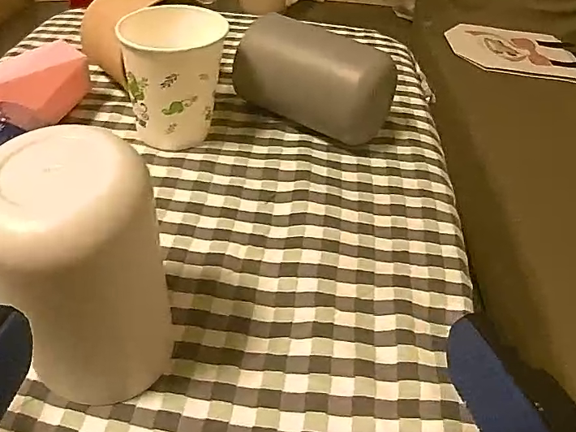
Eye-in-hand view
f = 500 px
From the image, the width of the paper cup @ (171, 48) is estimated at 2.3 inches.
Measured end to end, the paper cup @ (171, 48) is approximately 3.9 inches.
